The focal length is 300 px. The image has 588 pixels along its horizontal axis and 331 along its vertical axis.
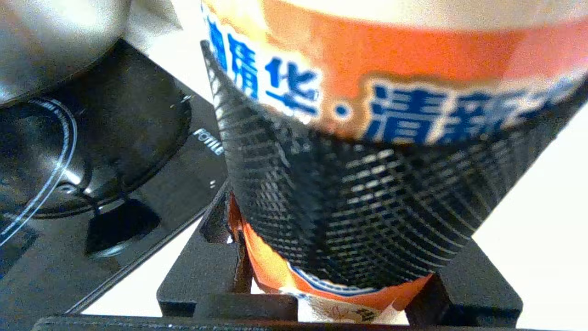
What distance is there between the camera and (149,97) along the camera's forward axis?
231 millimetres

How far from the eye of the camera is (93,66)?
0.887ft

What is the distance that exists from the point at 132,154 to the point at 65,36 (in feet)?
0.46

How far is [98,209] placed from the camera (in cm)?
16.9

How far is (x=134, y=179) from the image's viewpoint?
0.18 metres

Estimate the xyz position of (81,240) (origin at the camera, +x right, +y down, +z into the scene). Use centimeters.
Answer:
(-11.5, 3.8, 15.8)

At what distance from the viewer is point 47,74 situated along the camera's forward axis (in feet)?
0.81

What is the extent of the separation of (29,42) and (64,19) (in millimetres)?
33

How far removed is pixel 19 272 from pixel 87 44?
201mm

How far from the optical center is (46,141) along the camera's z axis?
216mm

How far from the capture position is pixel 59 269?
0.496 ft

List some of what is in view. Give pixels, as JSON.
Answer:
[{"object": "orange label", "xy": [390, 65]}]

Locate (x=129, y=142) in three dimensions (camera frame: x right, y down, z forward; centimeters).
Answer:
(-11.2, -1.8, 20.2)

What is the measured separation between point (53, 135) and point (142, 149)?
0.08 m

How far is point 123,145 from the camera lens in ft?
0.66
